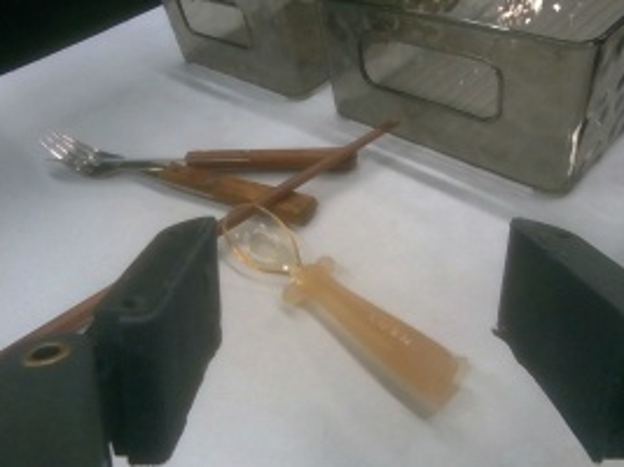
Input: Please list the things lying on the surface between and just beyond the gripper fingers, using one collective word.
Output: Utensils
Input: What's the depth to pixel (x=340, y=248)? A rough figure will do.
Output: Around 24 centimetres.
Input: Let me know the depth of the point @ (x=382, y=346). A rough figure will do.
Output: I'd estimate 19 centimetres.
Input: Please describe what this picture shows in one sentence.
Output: Two dark gripper fingers face a white surface on which lie an amber-handled utensil with a clear head, wooden-handled cutlery, and a thin brown stick, with translucent grey bins behind them.
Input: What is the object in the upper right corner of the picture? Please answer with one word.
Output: Bin
